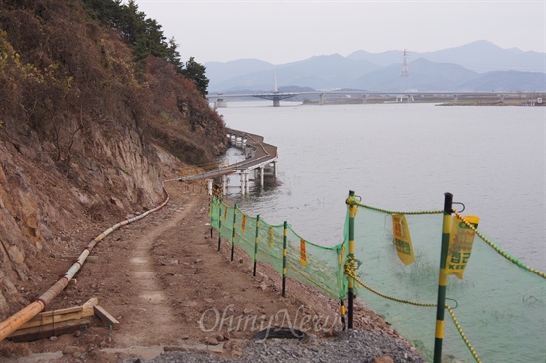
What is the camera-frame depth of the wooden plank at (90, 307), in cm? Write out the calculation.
Opposite edges: (90, 298), (90, 316)
Real size parallel to the image plane ≈ 31.5 cm
Size in pixels = 316 - 298 = 18 px
Focal length ≈ 540 px
Depth = focal length × real size / size in pixels = 540 × 31.5 / 18 = 945.0 cm
